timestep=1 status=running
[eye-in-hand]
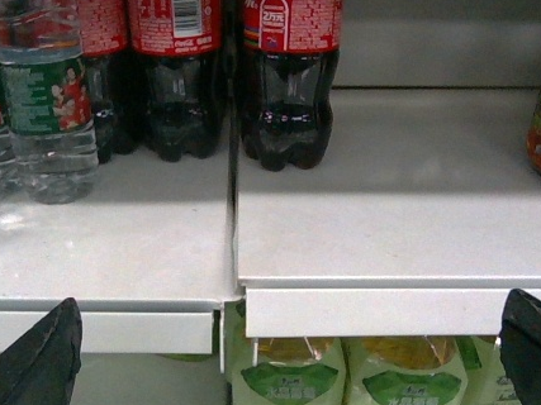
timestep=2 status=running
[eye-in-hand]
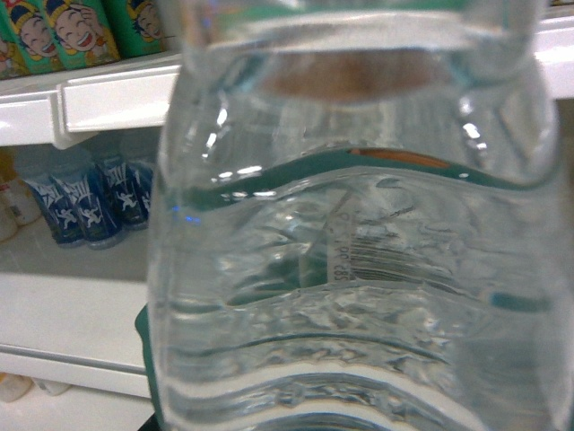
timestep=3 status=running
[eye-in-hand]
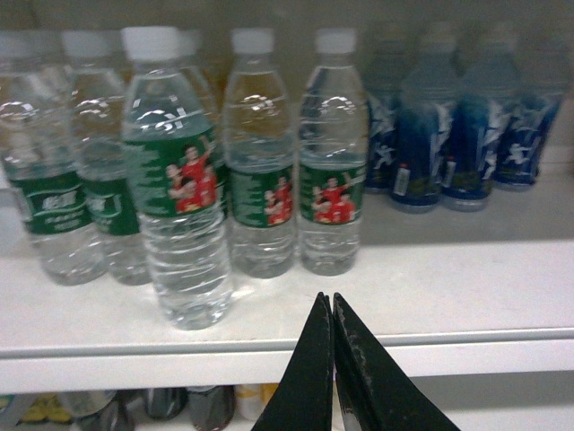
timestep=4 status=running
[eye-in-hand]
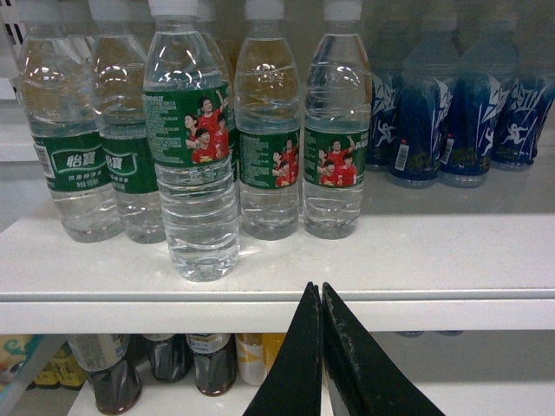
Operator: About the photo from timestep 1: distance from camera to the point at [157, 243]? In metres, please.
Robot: Roughly 0.363 metres.
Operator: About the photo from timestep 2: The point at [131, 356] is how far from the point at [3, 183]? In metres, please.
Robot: Approximately 0.556 metres.
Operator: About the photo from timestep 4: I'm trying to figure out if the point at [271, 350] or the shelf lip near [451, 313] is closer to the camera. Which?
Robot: That would be the shelf lip near [451, 313].
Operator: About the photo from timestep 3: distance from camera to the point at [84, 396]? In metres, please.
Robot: About 0.430 metres.
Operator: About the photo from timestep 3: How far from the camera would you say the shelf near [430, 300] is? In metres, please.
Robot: It's 0.339 metres away.
